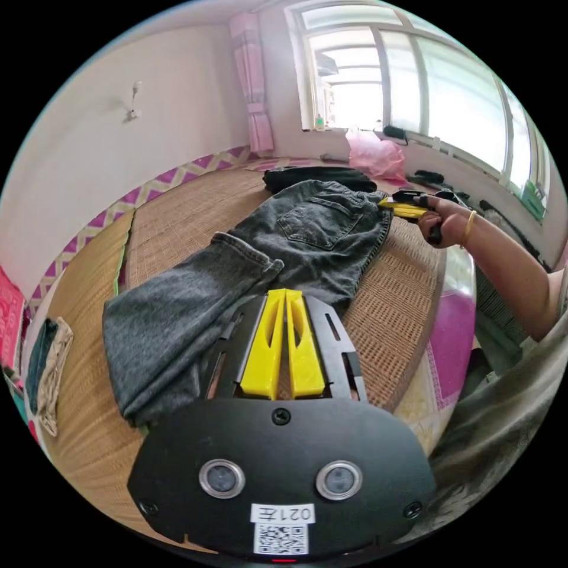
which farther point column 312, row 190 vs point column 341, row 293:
point column 312, row 190
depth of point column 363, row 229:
14.3 inches
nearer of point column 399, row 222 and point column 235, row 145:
point column 399, row 222
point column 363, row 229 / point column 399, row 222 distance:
8.0 inches
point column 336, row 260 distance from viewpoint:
12.6 inches
